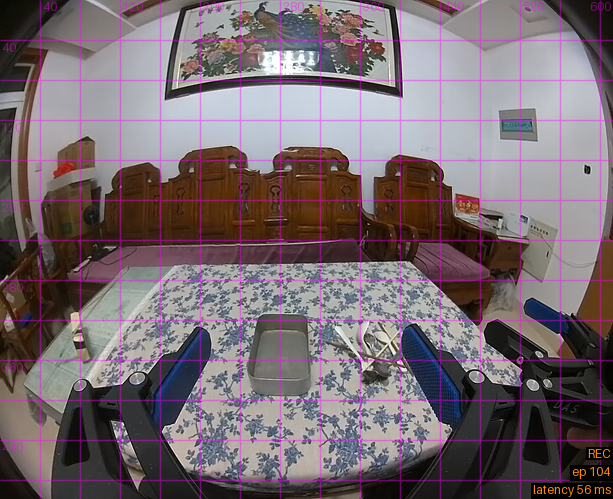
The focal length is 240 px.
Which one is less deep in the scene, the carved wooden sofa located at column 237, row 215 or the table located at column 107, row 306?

Between the carved wooden sofa located at column 237, row 215 and the table located at column 107, row 306, the one that comes first in depth is the table.

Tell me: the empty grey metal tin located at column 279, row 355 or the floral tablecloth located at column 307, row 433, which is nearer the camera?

In the depth comparison of the empty grey metal tin located at column 279, row 355 and the floral tablecloth located at column 307, row 433, the closer one is the floral tablecloth.

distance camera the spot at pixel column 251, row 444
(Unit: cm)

The spot at pixel column 251, row 444 sits 30 centimeters from the camera.

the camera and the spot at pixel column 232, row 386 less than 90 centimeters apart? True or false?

True.

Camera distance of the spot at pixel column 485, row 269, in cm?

The spot at pixel column 485, row 269 is at a depth of 116 centimeters.

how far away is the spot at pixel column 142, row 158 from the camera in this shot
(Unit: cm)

Measured from the camera, the spot at pixel column 142, row 158 is 142 centimeters away.

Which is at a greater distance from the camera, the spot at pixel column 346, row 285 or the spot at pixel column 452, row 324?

Between the spot at pixel column 346, row 285 and the spot at pixel column 452, row 324, the one lying at greater depth is the spot at pixel column 346, row 285.

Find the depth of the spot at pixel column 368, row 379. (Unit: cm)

The range from the camera to the spot at pixel column 368, row 379 is 44 centimeters.

